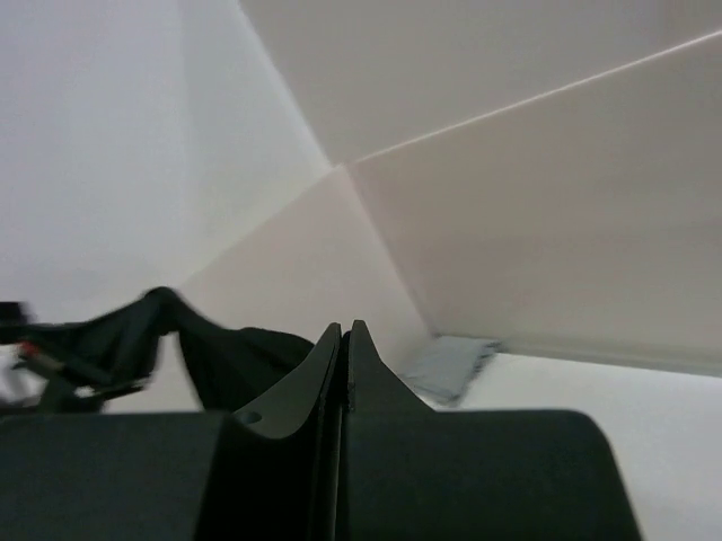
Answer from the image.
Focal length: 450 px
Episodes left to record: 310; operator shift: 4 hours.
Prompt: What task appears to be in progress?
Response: Possibly picking up or handling cloth

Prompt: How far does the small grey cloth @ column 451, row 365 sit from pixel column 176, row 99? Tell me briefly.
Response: Looks like 816 mm.

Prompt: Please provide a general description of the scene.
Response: The view looks past a closed dark gripper towards a corner formed by plain, pale walls. A small, flat, greyish item that resembles folded fabric lies on a white surface near the corner. A blurred dark object, with a small touch of red, is visible at the left.

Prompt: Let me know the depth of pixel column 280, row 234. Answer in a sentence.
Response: It's about 961 mm away.

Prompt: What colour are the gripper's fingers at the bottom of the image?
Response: The gripper's fingers are black.

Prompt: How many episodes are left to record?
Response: There are 310 episodes left to record.

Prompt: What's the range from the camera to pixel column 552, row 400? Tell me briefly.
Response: 862 mm, roughly.

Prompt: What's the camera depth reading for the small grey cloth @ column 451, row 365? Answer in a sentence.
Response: The small grey cloth @ column 451, row 365 sits about 1052 mm away.

